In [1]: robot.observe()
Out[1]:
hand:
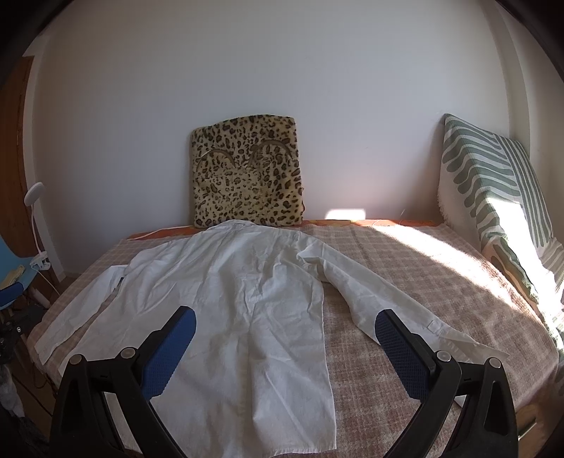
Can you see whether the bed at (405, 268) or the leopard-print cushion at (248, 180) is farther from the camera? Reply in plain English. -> I'd go with the leopard-print cushion.
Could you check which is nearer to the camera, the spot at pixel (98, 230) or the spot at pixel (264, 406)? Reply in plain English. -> The spot at pixel (264, 406), by the look of it.
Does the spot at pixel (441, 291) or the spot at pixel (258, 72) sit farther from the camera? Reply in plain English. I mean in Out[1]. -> The spot at pixel (258, 72), by depth.
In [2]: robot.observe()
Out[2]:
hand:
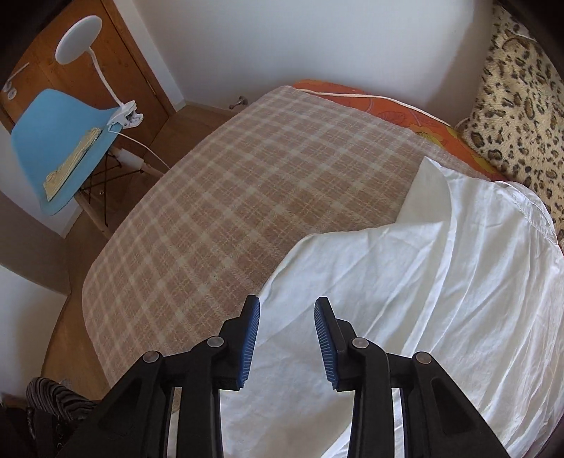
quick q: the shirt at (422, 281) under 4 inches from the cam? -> Nope
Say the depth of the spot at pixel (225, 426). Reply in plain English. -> Its depth is about 6.2 inches.
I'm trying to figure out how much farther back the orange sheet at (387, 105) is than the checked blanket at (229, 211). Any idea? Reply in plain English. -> 1.5 inches.
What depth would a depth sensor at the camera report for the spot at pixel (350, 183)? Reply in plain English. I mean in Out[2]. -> Roughly 9.1 inches from the viewpoint.
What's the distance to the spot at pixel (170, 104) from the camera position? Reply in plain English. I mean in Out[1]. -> It's 23.2 inches away.
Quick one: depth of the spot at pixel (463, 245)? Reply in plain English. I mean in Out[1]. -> The depth is 18.3 inches.
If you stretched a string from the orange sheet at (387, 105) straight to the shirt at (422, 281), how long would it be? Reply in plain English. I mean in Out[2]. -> About 12.0 inches, straight-line.
